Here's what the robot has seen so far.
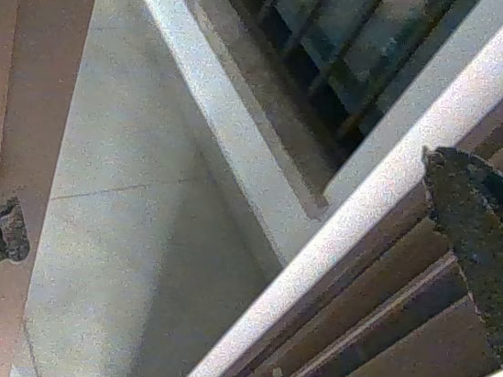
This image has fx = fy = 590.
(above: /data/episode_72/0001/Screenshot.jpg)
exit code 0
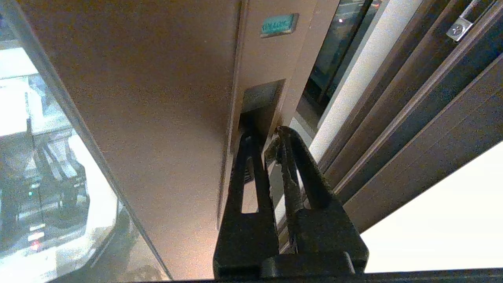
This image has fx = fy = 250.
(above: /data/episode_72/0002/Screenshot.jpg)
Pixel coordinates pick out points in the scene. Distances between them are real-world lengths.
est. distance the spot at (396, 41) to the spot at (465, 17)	0.05 m
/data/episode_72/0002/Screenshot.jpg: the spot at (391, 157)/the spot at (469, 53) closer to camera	the spot at (469, 53)
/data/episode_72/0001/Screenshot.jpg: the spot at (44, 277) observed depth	1.23 m
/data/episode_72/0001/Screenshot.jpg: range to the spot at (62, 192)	1.36 m
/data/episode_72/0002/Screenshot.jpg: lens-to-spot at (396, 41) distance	0.22 m
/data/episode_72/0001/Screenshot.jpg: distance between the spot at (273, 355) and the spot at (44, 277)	0.85 m
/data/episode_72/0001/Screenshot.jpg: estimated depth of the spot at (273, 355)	0.53 m
